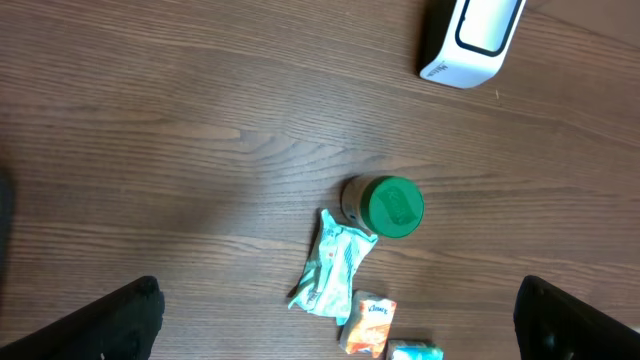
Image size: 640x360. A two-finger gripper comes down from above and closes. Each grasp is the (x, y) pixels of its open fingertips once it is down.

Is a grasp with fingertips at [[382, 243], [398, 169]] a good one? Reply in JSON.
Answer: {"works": true}

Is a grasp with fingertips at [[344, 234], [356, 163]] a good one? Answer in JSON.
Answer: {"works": false, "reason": "slips"}

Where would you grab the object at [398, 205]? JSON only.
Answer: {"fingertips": [[375, 242], [391, 167]]}

